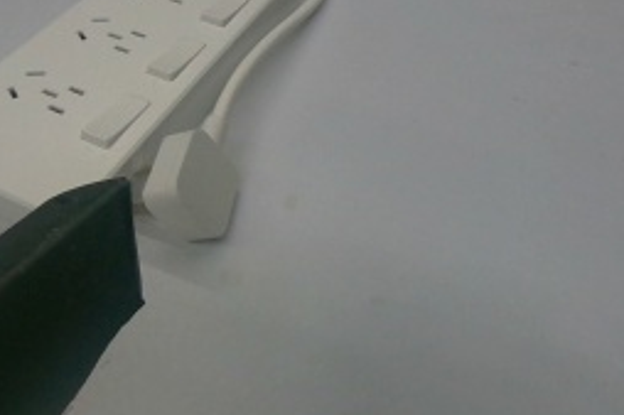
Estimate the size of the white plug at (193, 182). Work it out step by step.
True span ≈ 4.2 cm
Edge pixels: (176, 237), (209, 137)
Span in pixels = sqrt((209 - 176)^2 + (237 - 137)^2) = 105 px
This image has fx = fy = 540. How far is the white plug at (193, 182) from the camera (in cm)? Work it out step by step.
Depth = focal length * true span / span in pixels = 540 * 4.2 / 105 = 21.6 cm
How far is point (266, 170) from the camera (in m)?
0.246
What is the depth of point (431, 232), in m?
0.232
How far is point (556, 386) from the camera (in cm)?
19.5
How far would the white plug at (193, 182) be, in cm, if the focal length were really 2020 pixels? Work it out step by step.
Depth = focal length * true span / span in pixels = 2020 * 4.2 / 105 = 80.8 cm
